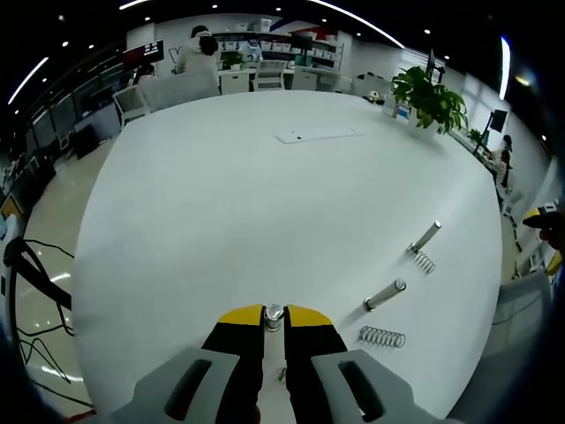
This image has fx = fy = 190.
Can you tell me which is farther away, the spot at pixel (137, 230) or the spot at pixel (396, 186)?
the spot at pixel (396, 186)

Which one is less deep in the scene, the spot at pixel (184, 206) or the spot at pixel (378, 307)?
the spot at pixel (378, 307)

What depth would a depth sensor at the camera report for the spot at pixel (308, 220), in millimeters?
239 mm

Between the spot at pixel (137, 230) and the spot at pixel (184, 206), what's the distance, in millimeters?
80 mm

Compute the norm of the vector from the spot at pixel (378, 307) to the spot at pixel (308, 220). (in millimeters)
139 mm

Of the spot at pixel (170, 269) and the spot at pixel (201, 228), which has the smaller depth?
the spot at pixel (170, 269)

